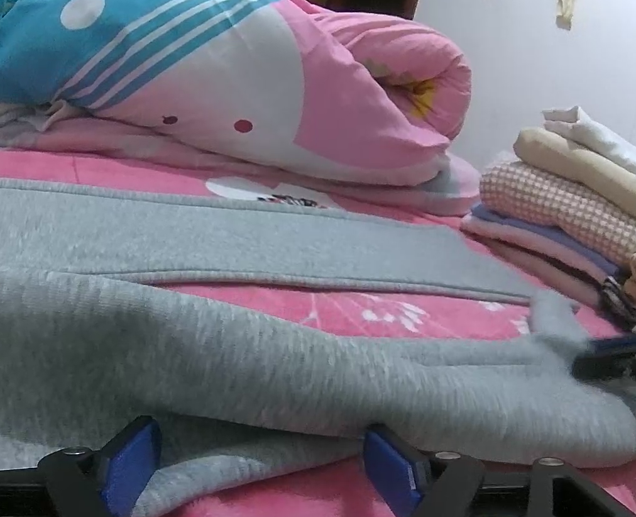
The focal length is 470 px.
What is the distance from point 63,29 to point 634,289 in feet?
2.629

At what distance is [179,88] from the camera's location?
53.1 cm

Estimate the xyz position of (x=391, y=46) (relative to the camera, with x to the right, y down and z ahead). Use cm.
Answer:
(12.4, -34.4, 70.2)

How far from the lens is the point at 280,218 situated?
49.7 centimetres

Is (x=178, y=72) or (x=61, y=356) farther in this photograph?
(x=178, y=72)

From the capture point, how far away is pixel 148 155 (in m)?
0.581

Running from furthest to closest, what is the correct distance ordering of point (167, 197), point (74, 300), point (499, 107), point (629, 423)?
point (499, 107) → point (167, 197) → point (629, 423) → point (74, 300)

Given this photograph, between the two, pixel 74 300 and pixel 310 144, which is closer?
pixel 74 300

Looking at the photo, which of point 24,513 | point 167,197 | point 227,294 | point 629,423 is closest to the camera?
point 24,513

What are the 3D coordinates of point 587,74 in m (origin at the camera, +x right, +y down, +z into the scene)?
(1.032, -0.721, 1.476)

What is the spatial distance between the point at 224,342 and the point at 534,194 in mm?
652

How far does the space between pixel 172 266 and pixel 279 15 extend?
0.388m

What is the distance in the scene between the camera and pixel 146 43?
498 millimetres

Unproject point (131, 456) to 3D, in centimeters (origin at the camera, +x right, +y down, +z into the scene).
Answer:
(-4.8, 5.1, 10.7)

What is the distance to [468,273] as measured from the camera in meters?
0.500

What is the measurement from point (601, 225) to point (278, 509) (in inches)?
24.50

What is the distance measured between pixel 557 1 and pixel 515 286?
1.685 m

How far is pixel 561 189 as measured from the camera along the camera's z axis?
2.098 ft

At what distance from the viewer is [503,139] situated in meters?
1.795

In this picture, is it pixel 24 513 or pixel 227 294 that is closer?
pixel 24 513

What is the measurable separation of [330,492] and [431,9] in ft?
7.987

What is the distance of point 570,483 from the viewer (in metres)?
0.078

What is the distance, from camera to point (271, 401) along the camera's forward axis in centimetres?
14.3
